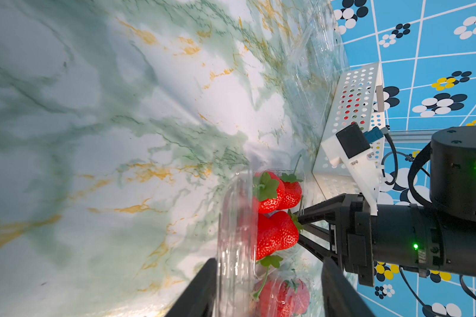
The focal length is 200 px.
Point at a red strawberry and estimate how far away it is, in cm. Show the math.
Location: (293, 191)
Opposite edges: (288, 208), (292, 173)
Span in the image = sqrt((292 - 288)^2 + (208 - 173)^2) = 35 px
True span: about 4.1 cm
Distance from the camera = focal length * true span / span in the image = 200 * 4.1 / 35 = 23.4 cm
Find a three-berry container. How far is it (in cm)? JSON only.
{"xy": [265, 288], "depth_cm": 22.3}
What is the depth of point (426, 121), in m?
0.748
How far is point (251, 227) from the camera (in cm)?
20.1
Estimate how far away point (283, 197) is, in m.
0.223
